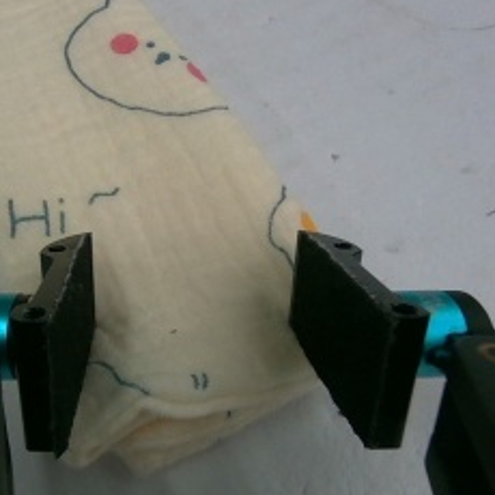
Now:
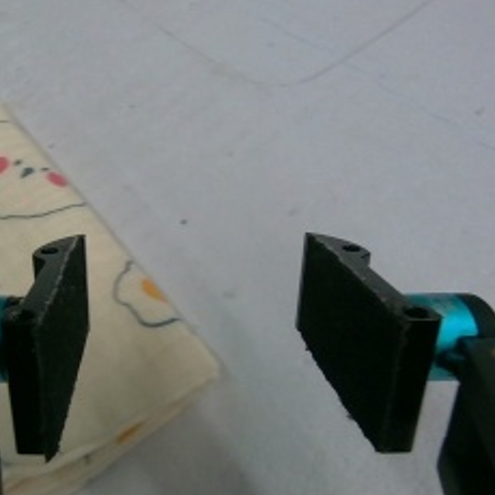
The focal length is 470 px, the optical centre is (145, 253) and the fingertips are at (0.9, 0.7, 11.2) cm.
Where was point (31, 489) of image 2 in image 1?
[158, 437]
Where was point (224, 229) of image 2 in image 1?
[385, 173]
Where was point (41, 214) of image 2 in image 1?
[179, 112]
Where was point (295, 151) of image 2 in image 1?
[469, 104]
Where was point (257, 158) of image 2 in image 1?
[422, 102]
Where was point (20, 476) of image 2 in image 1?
[155, 413]
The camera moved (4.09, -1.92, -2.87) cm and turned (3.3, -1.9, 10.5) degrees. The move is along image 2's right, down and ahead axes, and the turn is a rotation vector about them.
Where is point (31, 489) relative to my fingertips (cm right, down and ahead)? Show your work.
Same point in image 1: (158, 437)
Lens distortion: small
Without the rotation = (158, 437) rotated by (-3.3, 1.9, -10.5) degrees = (211, 462)
Disparity in x = 211 - 31 = 180 px
Pixels from centre = 211 - 145 = 66 px
Depth = (focal length * move right - pixels from centre * move ahead) / disparity = (470 * 4.09 - 66 * (-2.87)) / 180 = (1922.3 - (-189.42)) / 180 = 2111.72 / 180 = 11.7 cm
Right of the camera = (x - centre x) * depth / focal length = (31 - 145) * 11.7 / 470 = -2.8 cm
Down from the camera = (y - centre y) * depth / focal length = (489 - 253) * 11.7 / 470 = 5.9 cm
From the fingertips = (right, down, depth) - fingertips = (-2.8, 5.9, 11.7) - (0.9, 0.7, 11.2) = (-3.7, 5.2, 0.5) cm
Between the fingers? no
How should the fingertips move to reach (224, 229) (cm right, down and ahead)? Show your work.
Same point in image 1: (385, 173)
Lens distortion: small
Without the rotation = (385, 173) rotated by (-3.3, 1.9, -10.5) degrees = (386, 155)
Disparity in x = 386 - 224 = 162 px
Pixels from centre = 386 - 145 = 241 px
Depth = (focal length * move right - pixels from centre * move ahead) / disparity = (470 * 4.09 - 241 * (-2.87)) / 162 = (1922.3 - (-691.67)) / 162 = 2613.97 / 162 = 16.1 cm
Right of the camera = (x - centre x) * depth / focal length = (224 - 145) * 16.1 / 470 = 2.7 cm
Down from the camera = (y - centre y) * depth / focal length = (229 - 253) * 16.1 / 470 = -0.8 cm
From the fingertips = (right, down, depth) - fingertips = (2.7, -0.8, 16.1) - (0.9, 0.7, 11.2) = (1.8, -1.5, 4.9) cm
Between the fingers? no
